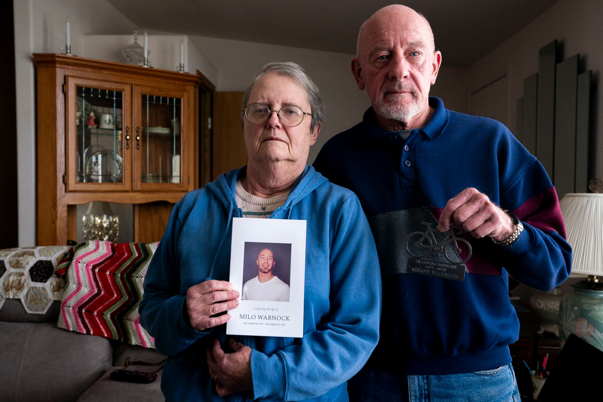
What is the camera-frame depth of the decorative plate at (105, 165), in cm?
328.5
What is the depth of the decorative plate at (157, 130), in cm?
353.5
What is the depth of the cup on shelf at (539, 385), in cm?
177.3
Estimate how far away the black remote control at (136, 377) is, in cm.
192.2
